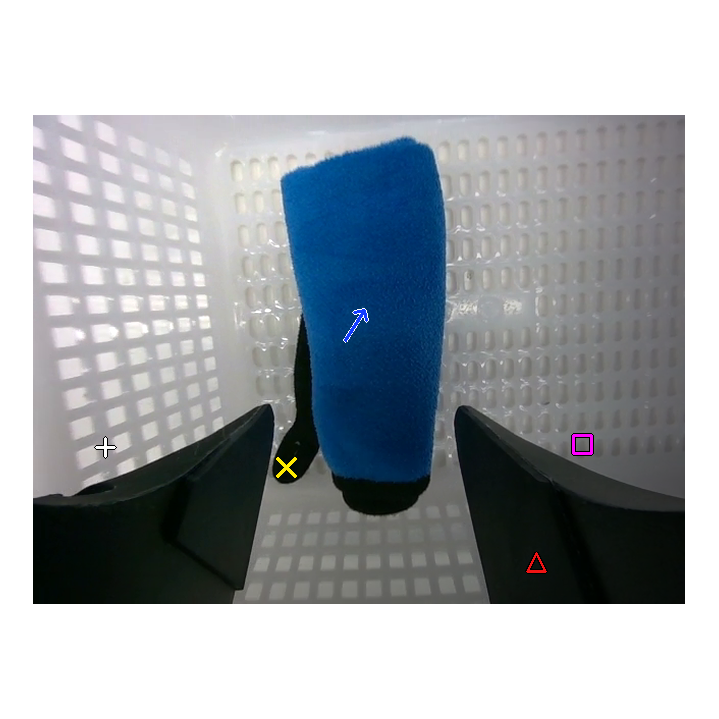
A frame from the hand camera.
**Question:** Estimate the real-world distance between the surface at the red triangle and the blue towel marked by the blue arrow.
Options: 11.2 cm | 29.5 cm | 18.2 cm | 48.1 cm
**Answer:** 11.2 cm

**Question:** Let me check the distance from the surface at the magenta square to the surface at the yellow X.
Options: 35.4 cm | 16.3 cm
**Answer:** 16.3 cm

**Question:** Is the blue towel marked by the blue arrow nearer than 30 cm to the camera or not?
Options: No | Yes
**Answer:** Yes

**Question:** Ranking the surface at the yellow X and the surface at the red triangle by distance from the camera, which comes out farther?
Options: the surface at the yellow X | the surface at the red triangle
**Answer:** the surface at the yellow X

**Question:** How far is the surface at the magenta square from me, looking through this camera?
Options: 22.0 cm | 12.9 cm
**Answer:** 22.0 cm

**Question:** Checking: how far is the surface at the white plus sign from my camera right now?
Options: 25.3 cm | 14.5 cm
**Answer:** 14.5 cm

